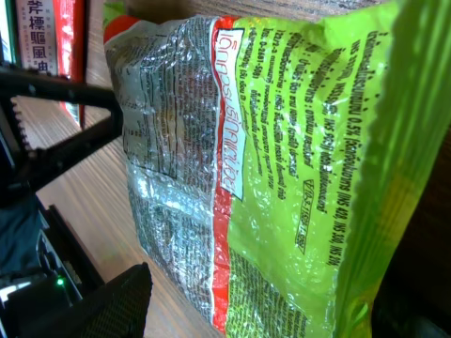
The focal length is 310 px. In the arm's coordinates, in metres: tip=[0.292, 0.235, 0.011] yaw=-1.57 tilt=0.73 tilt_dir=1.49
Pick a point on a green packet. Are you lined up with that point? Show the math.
Green packet: at (289, 113)
Going straight down, the gripper lands at: (305, 242)
Gap right in the image ≈ 0.012 m (measured in the arm's xy plane; from this camera angle, the point appears left of the landing spot)
Gap up in the image ≈ 0.054 m
Image right, in the arm's axes = (cos(yaw), sin(yaw)) = (cos(-1.57), sin(-1.57)) = (0.001, -1.000)
Image up, in the arm's axes = (-sin(yaw), cos(yaw)) = (1.000, 0.001)
Move = gap right * image right + gap up * image up = 0.012 * (0.001, -1.000) + 0.054 * (1.000, 0.001) = (0.054, -0.012) m
Goal = tip + move = (0.292, 0.235) + (0.054, -0.012) = (0.346, 0.223) m
Distance to move = sqrt(0.054^2 + (-0.012)^2) = 0.055 m
Lined up (within 0.02 m)? 0.055 >= 0.02, so no
